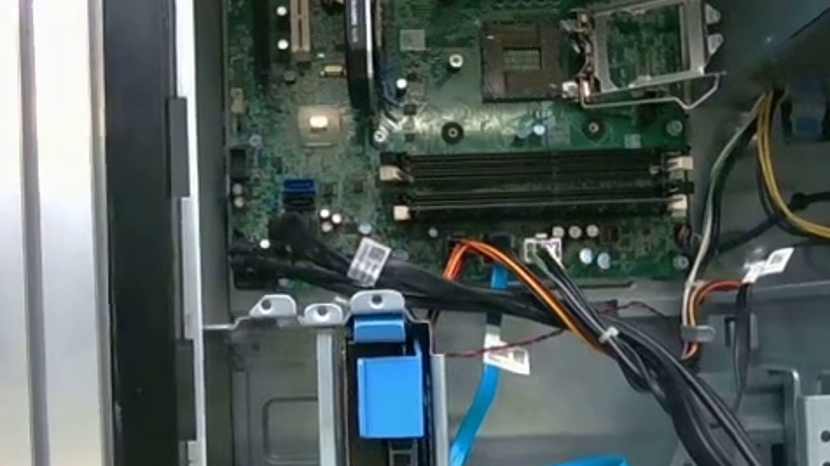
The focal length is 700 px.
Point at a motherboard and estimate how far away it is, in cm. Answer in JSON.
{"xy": [462, 60], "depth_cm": 36.7}
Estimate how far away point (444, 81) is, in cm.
36.9
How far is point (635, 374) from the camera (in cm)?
30.5
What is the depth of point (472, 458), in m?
0.381
